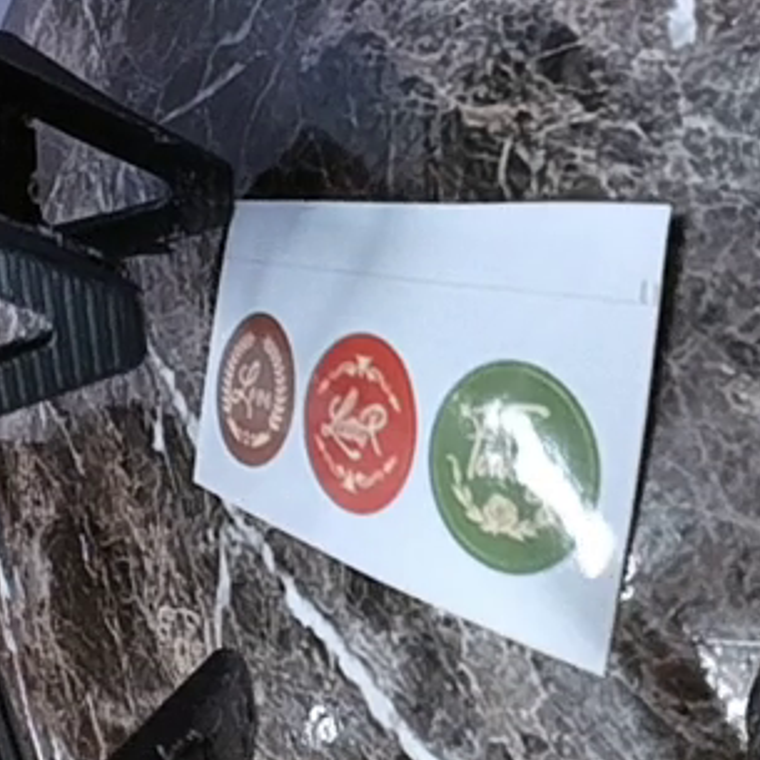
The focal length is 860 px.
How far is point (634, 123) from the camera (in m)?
0.123
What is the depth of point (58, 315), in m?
0.127
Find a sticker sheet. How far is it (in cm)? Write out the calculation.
Location: (427, 394)
Edges: (401, 588), (451, 205)
Size in pixels = sqrt((451 - 401)^2 + (588 - 205)^2) = 386 px
Real size: about 6.6 cm
Depth = focal length * real size / size in pixels = 860 * 6.6 / 386 = 14.7 cm
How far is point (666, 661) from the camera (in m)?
0.106
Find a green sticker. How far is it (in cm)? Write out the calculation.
Location: (514, 459)
Edges: (514, 362), (514, 571)
Size in pixels = 571 - 362 = 209 px
Real size: about 3.2 cm
Depth = focal length * real size / size in pixels = 860 * 3.2 / 209 = 13.2 cm
